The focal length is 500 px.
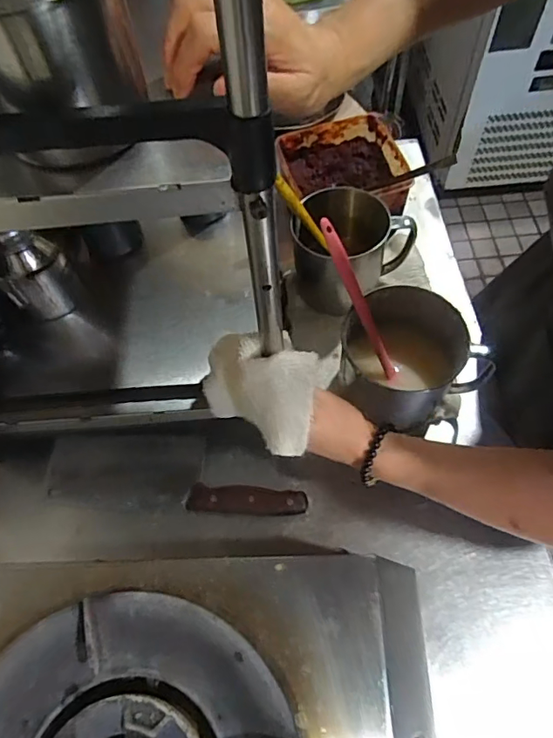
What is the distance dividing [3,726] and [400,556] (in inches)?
14.04

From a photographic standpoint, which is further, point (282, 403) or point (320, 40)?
point (282, 403)

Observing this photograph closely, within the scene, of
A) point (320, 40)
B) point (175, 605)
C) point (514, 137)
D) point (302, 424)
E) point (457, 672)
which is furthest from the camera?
point (514, 137)

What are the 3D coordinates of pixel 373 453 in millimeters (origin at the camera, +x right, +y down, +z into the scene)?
(78, 68, 403)

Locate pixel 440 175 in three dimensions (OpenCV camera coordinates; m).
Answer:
(0.467, -0.549, 1.448)

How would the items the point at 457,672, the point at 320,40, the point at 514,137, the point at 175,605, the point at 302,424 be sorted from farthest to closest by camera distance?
1. the point at 514,137
2. the point at 457,672
3. the point at 302,424
4. the point at 175,605
5. the point at 320,40

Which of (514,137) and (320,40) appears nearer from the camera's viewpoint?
(320,40)

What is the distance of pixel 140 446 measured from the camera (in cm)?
55.5

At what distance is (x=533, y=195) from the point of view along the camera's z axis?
5.293ft

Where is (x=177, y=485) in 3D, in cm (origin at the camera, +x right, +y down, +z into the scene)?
(-10.6, 12.5, 53.2)

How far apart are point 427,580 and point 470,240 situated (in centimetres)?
134.5

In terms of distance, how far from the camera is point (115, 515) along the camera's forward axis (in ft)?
1.793

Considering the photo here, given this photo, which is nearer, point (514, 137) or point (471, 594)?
point (471, 594)

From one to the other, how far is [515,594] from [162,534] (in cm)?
35.0

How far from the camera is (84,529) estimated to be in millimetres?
536

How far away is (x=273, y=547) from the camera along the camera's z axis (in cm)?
50.3

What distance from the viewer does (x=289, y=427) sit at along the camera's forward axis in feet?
1.313

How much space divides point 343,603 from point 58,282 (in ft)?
1.424

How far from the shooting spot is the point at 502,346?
600mm

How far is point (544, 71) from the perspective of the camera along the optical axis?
118.9 cm

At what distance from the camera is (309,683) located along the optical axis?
34.1 cm

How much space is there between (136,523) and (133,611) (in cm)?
17.8

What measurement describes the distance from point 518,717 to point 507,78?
1.297m
